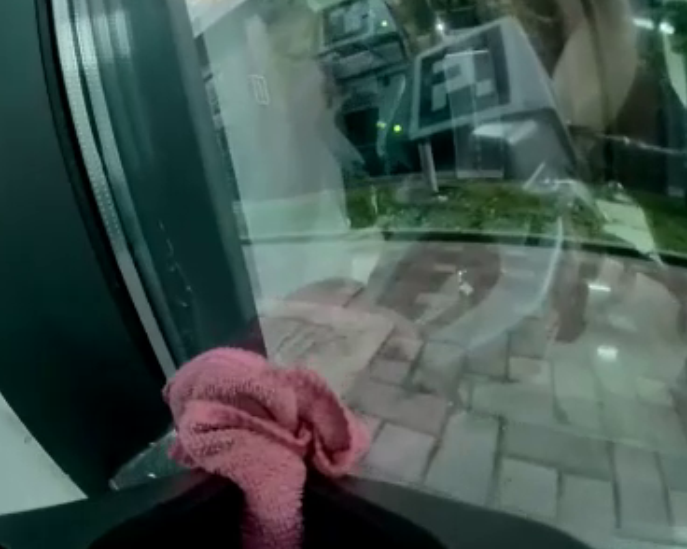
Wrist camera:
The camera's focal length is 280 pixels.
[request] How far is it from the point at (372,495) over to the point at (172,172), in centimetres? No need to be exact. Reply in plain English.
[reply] The distance is about 22cm.
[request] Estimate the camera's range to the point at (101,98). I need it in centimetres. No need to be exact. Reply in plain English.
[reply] Its depth is about 12cm.
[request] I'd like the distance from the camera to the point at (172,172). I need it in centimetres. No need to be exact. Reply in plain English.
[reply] Close to 17cm.
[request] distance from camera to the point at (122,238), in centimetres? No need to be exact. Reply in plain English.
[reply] The point at (122,238) sits about 14cm away.
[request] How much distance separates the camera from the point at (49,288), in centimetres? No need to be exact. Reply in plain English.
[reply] 10cm or so.
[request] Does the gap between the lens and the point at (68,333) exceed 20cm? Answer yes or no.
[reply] no
